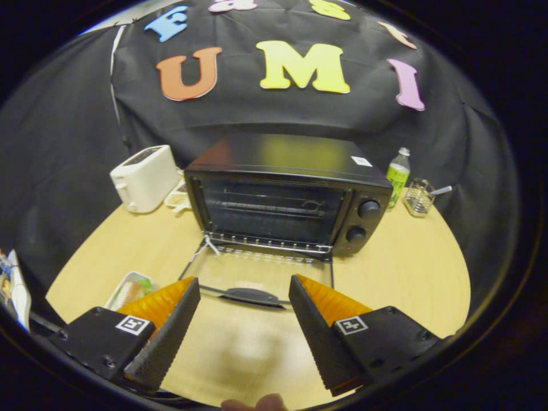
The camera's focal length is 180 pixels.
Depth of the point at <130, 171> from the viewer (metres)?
0.348 metres
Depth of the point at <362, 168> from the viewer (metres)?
0.282 metres
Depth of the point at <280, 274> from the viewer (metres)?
0.322 metres
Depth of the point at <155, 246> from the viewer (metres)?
0.357 metres
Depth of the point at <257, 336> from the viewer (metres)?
0.207 metres
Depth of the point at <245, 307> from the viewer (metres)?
0.257 metres
